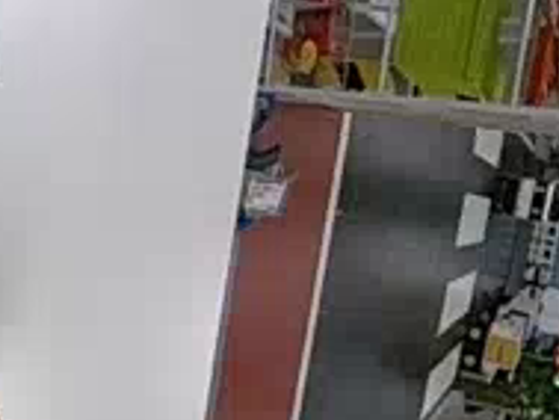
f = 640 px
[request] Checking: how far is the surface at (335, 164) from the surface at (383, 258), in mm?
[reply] About 1282 millimetres
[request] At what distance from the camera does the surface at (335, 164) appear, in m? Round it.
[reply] About 3.09 metres
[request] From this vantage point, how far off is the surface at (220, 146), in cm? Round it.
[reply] About 54 centimetres
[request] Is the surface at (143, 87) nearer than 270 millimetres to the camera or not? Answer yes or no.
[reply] No
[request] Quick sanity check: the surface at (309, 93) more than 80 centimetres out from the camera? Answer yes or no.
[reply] Yes
